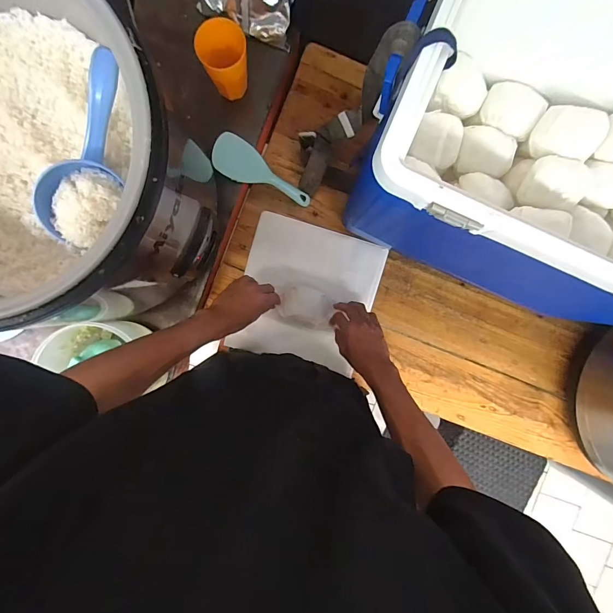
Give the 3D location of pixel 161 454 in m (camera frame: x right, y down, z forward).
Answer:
(-0.210, 0.215, 0.526)

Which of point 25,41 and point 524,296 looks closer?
point 25,41

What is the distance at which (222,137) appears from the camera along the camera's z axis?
1.994 ft

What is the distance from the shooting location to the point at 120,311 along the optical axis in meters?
0.59

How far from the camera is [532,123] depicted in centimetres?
52.8

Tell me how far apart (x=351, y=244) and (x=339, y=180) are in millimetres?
189

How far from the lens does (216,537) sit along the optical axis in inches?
20.67

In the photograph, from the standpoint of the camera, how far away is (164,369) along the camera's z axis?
1.525 ft

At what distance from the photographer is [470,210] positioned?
37.9 centimetres

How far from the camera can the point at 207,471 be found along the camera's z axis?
0.55 m

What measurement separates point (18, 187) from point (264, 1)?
46.8 centimetres

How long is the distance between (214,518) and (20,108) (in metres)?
0.60

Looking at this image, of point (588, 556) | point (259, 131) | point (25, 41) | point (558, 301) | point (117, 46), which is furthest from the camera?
point (588, 556)

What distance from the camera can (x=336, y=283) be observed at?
69.7 cm

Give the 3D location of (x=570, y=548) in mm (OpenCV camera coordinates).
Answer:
(1102, 1011, 1509)

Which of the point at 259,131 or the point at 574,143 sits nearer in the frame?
the point at 574,143

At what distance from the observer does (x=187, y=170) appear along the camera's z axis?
57.8 cm

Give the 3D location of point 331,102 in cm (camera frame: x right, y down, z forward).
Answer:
(4.8, -39.2, 69.7)

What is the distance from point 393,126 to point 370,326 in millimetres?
346

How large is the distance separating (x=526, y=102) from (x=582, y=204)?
16.9 cm

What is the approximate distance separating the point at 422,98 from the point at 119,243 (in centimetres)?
33.8

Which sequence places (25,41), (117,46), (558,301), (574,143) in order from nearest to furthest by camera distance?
(117,46) < (25,41) < (574,143) < (558,301)

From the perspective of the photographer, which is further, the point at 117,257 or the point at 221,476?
the point at 221,476
